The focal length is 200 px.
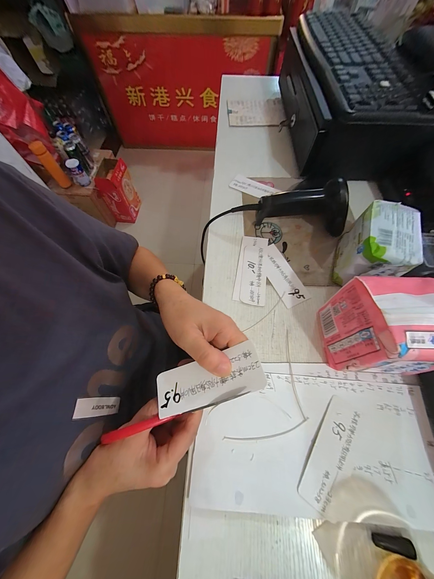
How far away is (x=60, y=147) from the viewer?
1.006 metres

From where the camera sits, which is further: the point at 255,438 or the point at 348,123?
the point at 348,123

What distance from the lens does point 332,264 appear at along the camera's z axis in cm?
32.8

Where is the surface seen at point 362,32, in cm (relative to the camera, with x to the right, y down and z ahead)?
(30.3, -53.5, 41.1)

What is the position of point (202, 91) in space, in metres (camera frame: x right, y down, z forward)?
(-0.100, -1.352, 1.343)

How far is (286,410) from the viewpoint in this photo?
0.798 feet

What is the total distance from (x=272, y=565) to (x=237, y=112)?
79.8 cm

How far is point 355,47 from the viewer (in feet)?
1.253

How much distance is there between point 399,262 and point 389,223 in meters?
0.059

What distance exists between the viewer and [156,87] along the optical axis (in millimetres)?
1299

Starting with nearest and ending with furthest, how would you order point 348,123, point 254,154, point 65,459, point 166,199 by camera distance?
1. point 65,459
2. point 348,123
3. point 254,154
4. point 166,199

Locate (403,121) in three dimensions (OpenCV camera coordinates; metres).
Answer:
(0.281, -0.254, 0.297)

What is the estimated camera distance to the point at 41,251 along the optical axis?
18.0cm

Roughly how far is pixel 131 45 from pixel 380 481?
6.508 feet

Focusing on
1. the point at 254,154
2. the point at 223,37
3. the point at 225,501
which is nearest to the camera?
the point at 225,501

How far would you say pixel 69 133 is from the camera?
3.471ft

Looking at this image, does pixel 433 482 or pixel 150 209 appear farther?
pixel 150 209

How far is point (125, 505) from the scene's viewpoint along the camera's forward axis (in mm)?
802

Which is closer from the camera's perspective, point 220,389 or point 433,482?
point 220,389

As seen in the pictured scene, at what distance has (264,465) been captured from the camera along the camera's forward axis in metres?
0.220

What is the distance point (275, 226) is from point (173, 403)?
320 mm

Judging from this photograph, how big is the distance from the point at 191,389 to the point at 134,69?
1.873 metres

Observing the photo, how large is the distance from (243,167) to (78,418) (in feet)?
1.649
